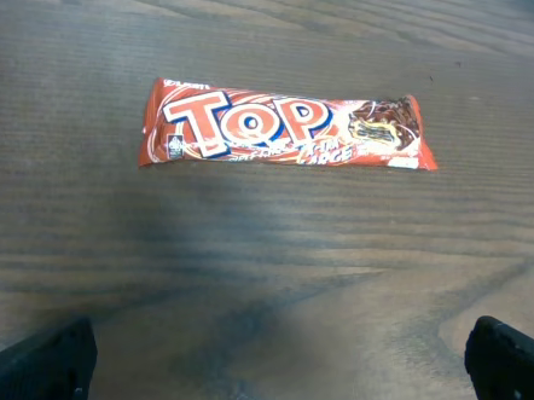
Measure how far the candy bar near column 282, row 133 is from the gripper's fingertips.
141 mm
